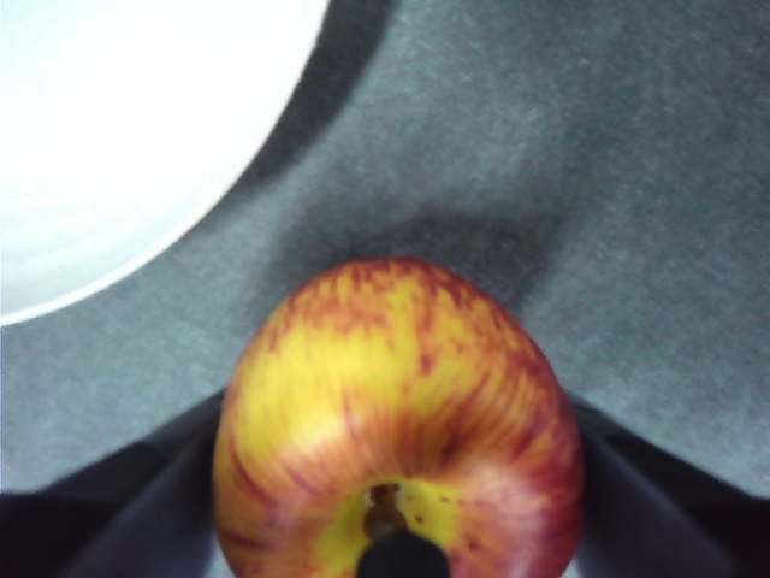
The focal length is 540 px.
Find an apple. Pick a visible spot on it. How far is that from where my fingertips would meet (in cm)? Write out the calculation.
Where the fingertips would meet: pixel (394, 392), depth: about 13.4 cm
Apple: pixel (391, 402), depth: about 8.0 cm
Forward = object depth - fingertip depth = 8.0 - 13.4 = -5.4 cm
Right of the fingertips: about 0.0 cm
Down from the fingertips: about -0.9 cm
Straight-line distance = sqrt(forward^2 + right^2 + down^2) = sqrt((-5.4)^2 + 0.0^2 + (-0.9)^2) = 5.5 cm
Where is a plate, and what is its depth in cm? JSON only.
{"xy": [140, 102], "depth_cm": 12.6}
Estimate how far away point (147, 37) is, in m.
0.121
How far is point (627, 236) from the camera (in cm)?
13.8
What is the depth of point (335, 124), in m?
0.131
